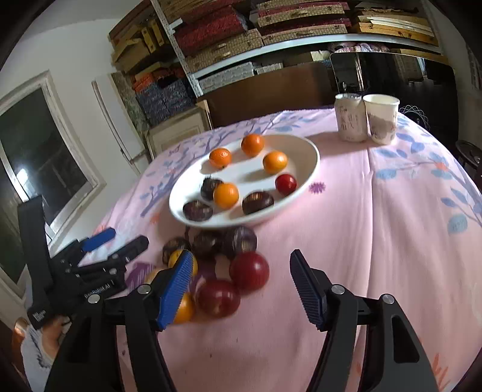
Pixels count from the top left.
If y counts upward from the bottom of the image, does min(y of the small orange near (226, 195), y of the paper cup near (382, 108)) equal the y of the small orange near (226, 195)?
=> yes
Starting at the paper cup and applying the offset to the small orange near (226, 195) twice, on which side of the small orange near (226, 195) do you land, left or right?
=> left
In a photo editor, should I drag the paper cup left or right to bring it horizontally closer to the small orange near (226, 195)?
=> left
